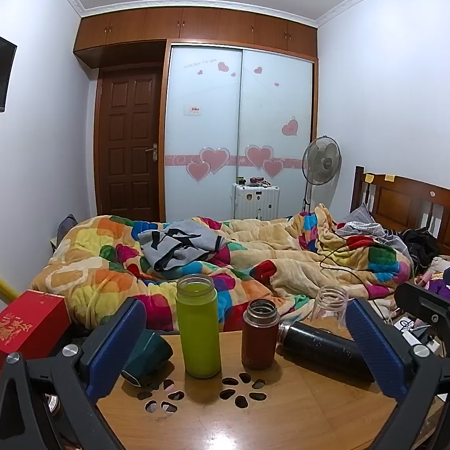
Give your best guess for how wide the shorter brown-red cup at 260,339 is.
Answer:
6.0 cm
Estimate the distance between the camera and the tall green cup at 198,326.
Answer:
32.3 cm
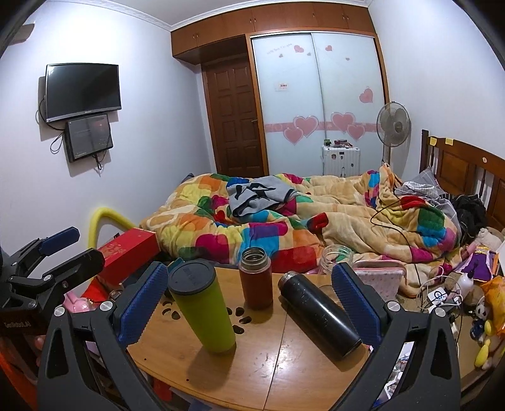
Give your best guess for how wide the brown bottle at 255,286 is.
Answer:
5.9 cm
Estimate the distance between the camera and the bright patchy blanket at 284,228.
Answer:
71.0 cm
